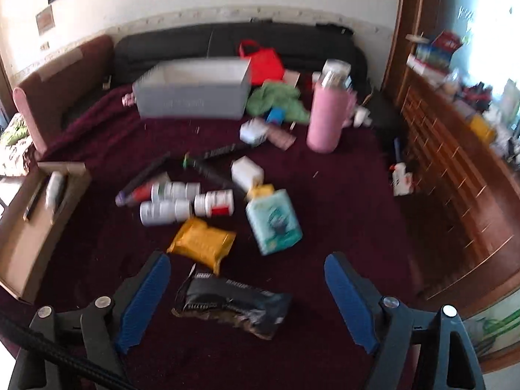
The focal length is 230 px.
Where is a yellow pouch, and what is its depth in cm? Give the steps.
Pixel: (200, 243)
Endpoints: (193, 261), (209, 226)
Span in the image = sqrt((209 - 193)^2 + (261 - 226)^2) = 38 px
Physical span: about 5.0 cm
Distance = focal length * physical span / span in the image = 230 * 5.0 / 38 = 30.3 cm
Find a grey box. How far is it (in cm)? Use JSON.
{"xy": [192, 95], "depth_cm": 46.2}
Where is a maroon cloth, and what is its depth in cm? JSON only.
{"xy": [220, 371], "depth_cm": 19.8}
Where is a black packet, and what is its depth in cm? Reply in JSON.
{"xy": [231, 306], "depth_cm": 21.7}
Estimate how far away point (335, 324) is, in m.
0.23
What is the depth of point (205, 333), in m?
0.23
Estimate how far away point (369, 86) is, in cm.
116.9
